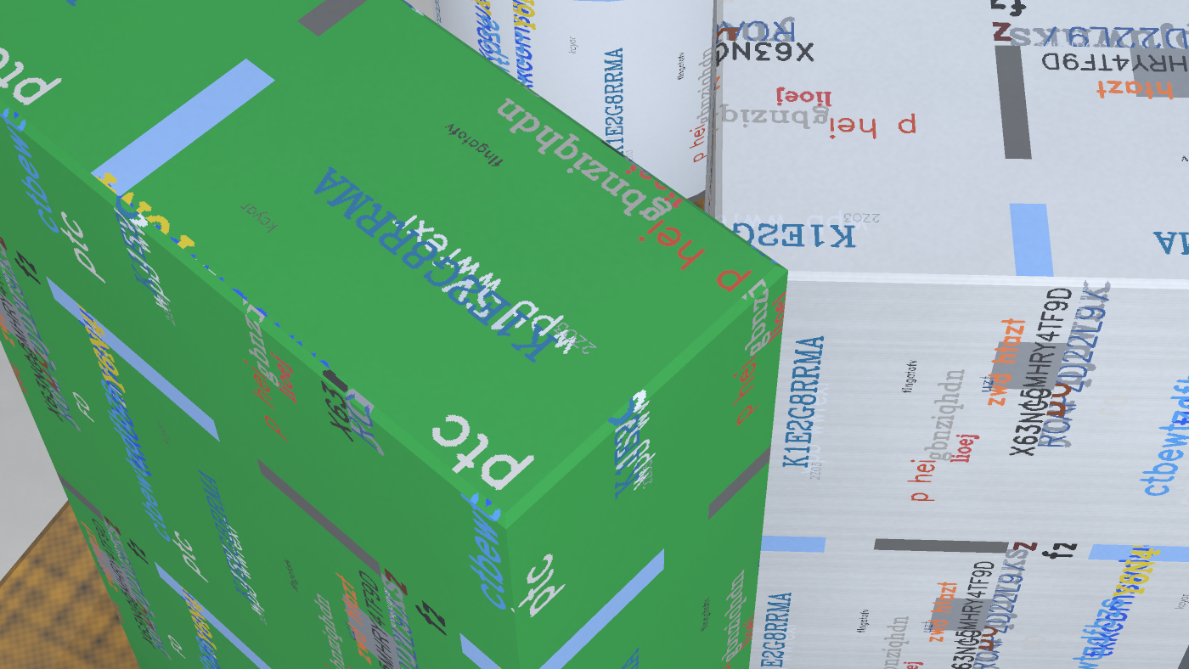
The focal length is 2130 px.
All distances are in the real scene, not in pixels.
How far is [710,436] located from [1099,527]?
0.342ft

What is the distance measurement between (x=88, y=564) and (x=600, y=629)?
18.2cm

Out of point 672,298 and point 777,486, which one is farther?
point 777,486

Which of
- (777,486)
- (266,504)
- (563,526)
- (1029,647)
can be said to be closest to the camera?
(563,526)

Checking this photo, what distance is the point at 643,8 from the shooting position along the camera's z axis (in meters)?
0.359

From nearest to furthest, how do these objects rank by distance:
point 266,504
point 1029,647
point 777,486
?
point 266,504 → point 777,486 → point 1029,647

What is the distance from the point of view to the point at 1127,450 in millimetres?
274

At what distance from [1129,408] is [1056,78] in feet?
0.138

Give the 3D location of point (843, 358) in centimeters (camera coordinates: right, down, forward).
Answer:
(3.0, 0.3, 25.9)

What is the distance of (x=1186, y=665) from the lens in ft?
1.170

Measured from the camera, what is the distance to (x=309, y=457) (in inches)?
8.15

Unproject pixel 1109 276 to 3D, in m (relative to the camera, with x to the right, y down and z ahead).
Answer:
(0.059, -0.007, 0.245)

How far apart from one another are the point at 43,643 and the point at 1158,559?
7.32 inches

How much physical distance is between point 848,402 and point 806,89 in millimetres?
40

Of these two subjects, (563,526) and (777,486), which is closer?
(563,526)

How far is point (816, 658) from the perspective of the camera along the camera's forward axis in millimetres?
326

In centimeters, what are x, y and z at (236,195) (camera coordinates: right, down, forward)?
(-3.4, -1.3, 20.1)

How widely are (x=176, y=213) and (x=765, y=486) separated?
6.9cm

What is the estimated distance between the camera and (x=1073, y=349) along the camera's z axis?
25.6cm

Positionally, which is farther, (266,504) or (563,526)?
(266,504)

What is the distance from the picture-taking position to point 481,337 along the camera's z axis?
19.1cm

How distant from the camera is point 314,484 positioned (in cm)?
21.2

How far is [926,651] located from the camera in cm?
32.3
